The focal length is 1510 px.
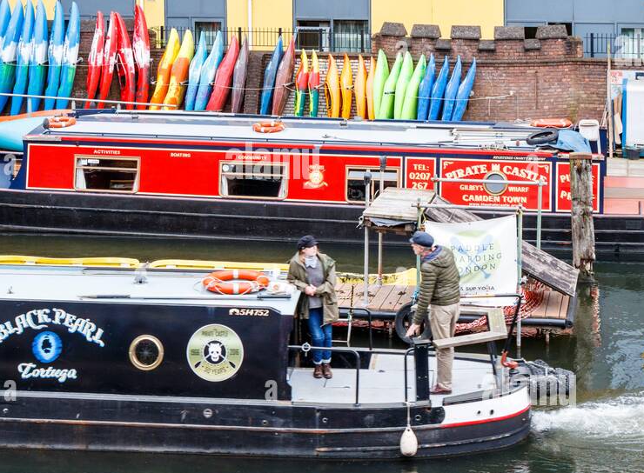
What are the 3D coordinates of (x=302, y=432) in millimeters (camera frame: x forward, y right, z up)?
(15726, -204, -2038)

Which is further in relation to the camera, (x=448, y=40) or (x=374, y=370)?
(x=448, y=40)

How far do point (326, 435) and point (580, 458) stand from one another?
9.10 ft

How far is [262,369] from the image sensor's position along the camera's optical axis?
51.6 ft

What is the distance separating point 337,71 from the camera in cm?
3362

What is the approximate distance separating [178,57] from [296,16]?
3.57 metres

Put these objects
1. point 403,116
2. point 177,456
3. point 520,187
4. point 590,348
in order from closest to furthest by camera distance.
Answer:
1. point 177,456
2. point 590,348
3. point 520,187
4. point 403,116

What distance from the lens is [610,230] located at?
83.8 feet

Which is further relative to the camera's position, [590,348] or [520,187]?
[520,187]

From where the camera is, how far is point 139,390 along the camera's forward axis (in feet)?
52.1

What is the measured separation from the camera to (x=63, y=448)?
15928 millimetres

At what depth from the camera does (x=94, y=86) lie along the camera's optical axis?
115ft

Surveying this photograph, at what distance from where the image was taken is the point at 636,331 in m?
21.6

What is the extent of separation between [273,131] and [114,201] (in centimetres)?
312

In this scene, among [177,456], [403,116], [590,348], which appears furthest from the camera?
[403,116]

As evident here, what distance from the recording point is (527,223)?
25472 millimetres

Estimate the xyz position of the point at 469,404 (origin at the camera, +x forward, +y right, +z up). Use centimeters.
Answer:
(1601, 155, -177)

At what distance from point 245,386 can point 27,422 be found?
235 centimetres

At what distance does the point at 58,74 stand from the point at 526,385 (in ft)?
69.0

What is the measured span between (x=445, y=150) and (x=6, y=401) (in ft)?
38.3

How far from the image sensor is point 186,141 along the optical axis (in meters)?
26.7

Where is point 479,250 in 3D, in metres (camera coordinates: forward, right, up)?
(19.00, 1.97, -0.18)
